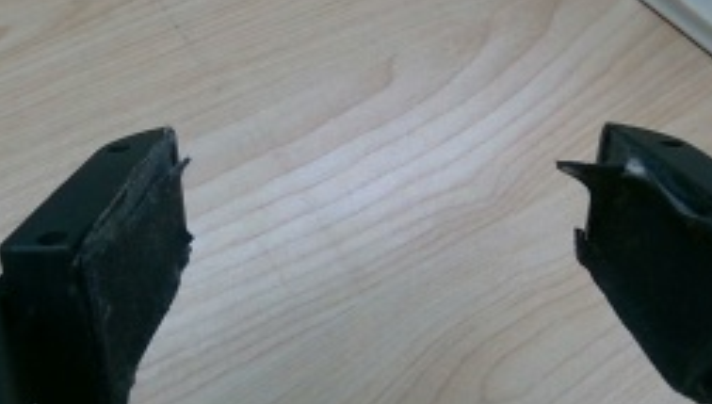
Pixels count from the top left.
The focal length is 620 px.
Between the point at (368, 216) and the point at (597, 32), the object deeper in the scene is the point at (597, 32).
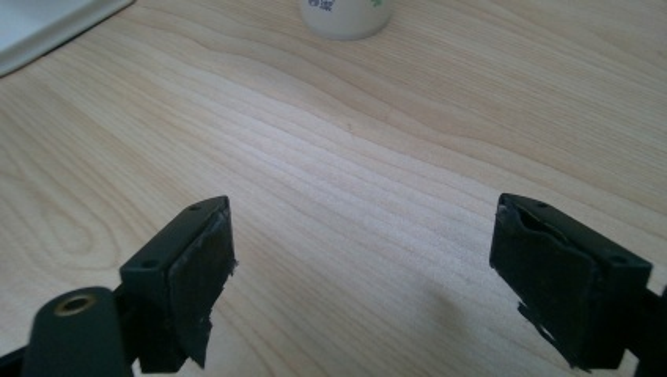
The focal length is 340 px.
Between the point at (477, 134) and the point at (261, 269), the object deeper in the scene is the point at (477, 134).
